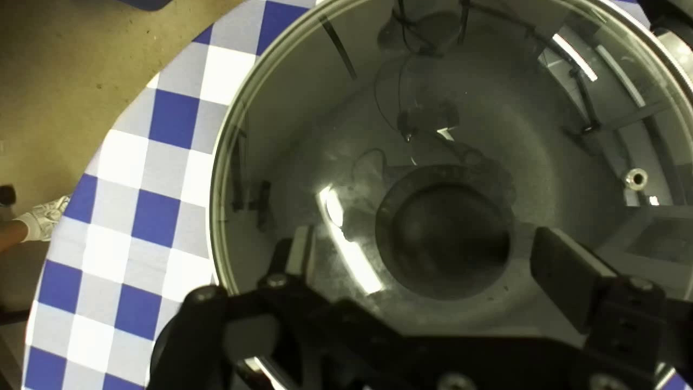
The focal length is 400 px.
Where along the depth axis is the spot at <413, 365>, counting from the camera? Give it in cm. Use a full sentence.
From where the picture was taken, the spot at <413, 365> is about 7.7cm away.
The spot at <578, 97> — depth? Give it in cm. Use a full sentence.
Relative to the camera, the spot at <578, 97> sits at a depth of 24.7cm.
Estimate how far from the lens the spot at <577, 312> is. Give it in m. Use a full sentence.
From where the picture was taken, the spot at <577, 312> is about 0.132m away.
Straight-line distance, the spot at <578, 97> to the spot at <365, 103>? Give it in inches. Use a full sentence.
The estimated distance from the spot at <365, 103> to the spot at <578, 97> is 5.5in.
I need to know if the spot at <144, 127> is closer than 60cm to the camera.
Yep
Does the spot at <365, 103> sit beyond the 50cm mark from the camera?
Nope
